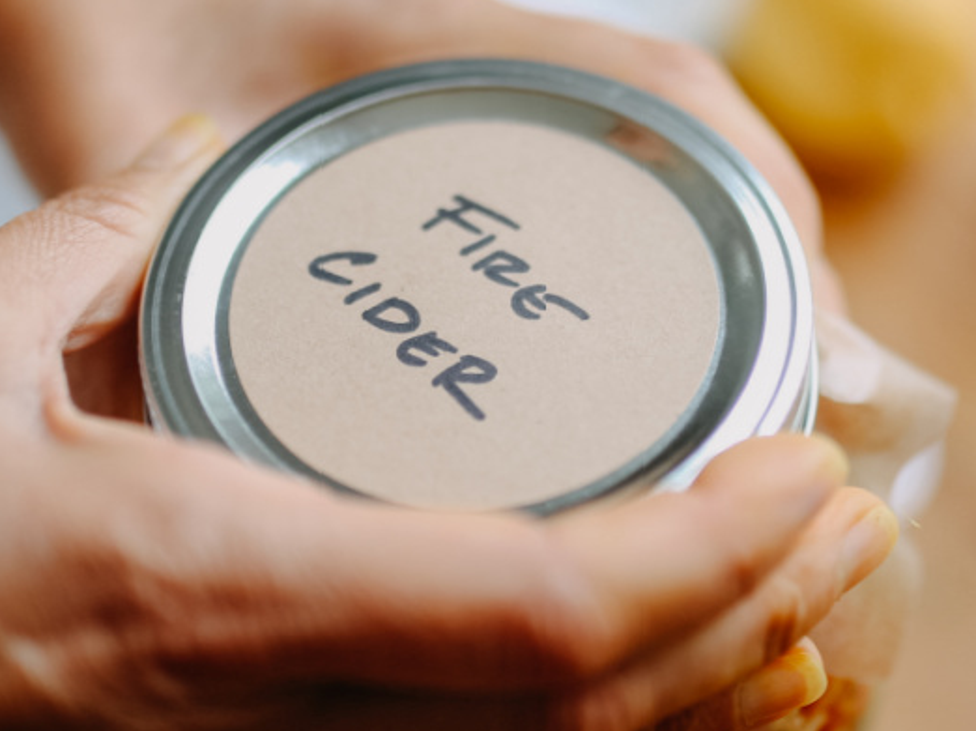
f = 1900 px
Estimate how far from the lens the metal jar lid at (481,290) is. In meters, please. Approx. 0.230 m.
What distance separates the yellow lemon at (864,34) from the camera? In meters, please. Approx. 0.429 m.
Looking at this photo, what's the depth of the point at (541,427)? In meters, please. Approx. 0.218 m.
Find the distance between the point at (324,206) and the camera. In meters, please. Approx. 0.241 m.
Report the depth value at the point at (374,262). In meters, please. Approx. 0.234 m.
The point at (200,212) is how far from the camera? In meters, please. Approx. 0.236 m.
